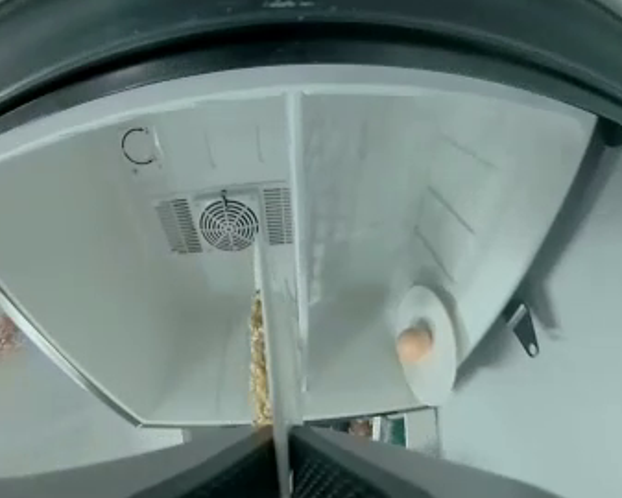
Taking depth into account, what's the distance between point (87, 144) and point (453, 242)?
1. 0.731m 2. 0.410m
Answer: 2
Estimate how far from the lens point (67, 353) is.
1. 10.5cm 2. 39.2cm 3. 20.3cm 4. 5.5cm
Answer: 3
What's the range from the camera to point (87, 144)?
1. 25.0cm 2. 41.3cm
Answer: 1
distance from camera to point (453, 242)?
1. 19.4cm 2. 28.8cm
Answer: 2
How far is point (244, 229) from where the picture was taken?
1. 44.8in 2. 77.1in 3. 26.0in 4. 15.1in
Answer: 4
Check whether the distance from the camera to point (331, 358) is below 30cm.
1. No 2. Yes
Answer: 1
